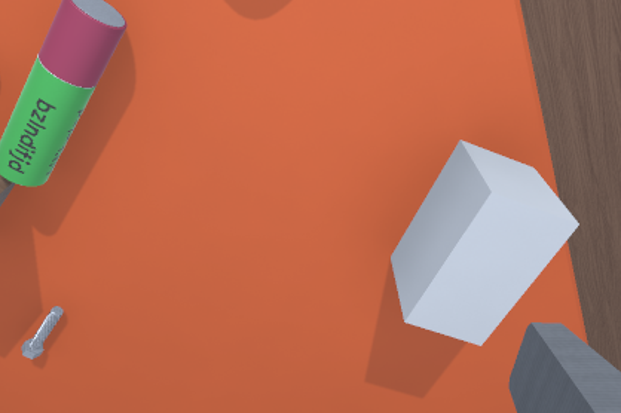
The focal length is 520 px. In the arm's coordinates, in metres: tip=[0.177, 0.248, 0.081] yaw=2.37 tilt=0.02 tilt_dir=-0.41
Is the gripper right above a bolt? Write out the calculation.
Bolt: pixel (42, 335)
Going straight down, the gripper lands at: (273, 119)
Offset right in the picture: about -0.103 m
Offset up in the picture: about -0.100 m
Picture right, in the arm's axes = (cos(yaw), sin(yaw)) = (cos(2.37), sin(2.37)) = (-0.717, 0.697)
Picture up, in the arm's axes = (-sin(yaw), cos(yaw)) = (-0.697, -0.717)
Move = offset right * picture right + offset up * picture up = -0.103 * (-0.717, 0.697) + (-0.100) * (-0.697, -0.717) = (0.144, 0.000) m
Target = tip + move = (0.177, 0.248) + (0.144, 0.000) = (0.321, 0.248) m
Distance to move = sqrt(0.144^2 + 0.000^2) = 0.144 m
Lined up (within 0.02 m)? 0.144 >= 0.02, so no
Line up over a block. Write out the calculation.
Block: pixel (477, 244)
Going straight down, the gripper lands at: (273, 119)
Offset right in the picture: about 0.064 m
Offset up in the picture: about -0.023 m
Picture right, in the arm's axes = (cos(yaw), sin(yaw)) = (cos(2.37), sin(2.37)) = (-0.717, 0.697)
Picture up, in the arm's axes = (-sin(yaw), cos(yaw)) = (-0.697, -0.717)
Move = offset right * picture right + offset up * picture up = 0.064 * (-0.717, 0.697) + (-0.023) * (-0.697, -0.717) = (-0.030, 0.061) m
Target = tip + move = (0.177, 0.248) + (-0.030, 0.061) = (0.147, 0.309) m
Distance to move = sqrt((-0.030)^2 + 0.061^2) = 0.068 m
Lined up already (within 0.02 m)? 0.068 >= 0.02, so no
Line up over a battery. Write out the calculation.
Battery: pixel (58, 86)
Going straight down, the gripper lands at: (273, 119)
Offset right in the picture: about -0.063 m
Offset up in the picture: about 0.016 m
Picture right, in the arm's axes = (cos(yaw), sin(yaw)) = (cos(2.37), sin(2.37)) = (-0.717, 0.697)
Picture up, in the arm's axes = (-sin(yaw), cos(yaw)) = (-0.697, -0.717)
Move = offset right * picture right + offset up * picture up = -0.063 * (-0.717, 0.697) + 0.016 * (-0.697, -0.717) = (0.034, -0.055) m
Target = tip + move = (0.177, 0.248) + (0.034, -0.055) = (0.211, 0.193) m
Distance to move = sqrt(0.034^2 + (-0.055)^2) = 0.065 m
Lined up already (within 0.02 m)? 0.065 >= 0.02, so no
